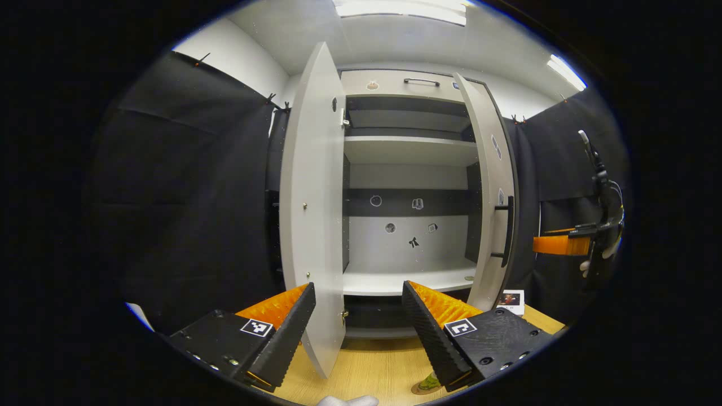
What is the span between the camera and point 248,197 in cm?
84.0

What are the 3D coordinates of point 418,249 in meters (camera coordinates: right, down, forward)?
(0.223, 0.197, 0.656)

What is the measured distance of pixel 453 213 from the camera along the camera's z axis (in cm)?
64.9

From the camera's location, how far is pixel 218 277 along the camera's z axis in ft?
1.898

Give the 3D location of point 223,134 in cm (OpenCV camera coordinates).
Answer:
(-65.6, -38.1, 60.8)

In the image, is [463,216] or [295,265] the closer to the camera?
[295,265]

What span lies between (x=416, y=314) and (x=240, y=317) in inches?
4.50

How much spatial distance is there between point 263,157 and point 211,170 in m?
0.393

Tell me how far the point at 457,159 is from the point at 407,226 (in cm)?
33.9

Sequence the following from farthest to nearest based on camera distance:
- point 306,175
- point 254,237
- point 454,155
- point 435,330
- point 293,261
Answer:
point 254,237, point 454,155, point 306,175, point 293,261, point 435,330

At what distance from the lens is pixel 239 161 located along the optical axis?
753 mm

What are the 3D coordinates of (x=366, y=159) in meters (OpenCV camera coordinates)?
(0.020, -0.185, 0.624)

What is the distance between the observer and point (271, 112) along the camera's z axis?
3.065 feet

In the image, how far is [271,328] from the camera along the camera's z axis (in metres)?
0.064

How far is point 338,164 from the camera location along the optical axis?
38.5 centimetres

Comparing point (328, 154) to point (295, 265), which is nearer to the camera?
point (295, 265)

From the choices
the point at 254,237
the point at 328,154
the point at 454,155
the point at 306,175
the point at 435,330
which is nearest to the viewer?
the point at 435,330

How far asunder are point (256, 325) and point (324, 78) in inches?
14.69

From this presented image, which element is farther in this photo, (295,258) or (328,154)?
(328,154)

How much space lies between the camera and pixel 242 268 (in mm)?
746

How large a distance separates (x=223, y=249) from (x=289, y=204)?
0.785m

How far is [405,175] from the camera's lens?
2.166 feet

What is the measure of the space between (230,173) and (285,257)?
80.5 centimetres
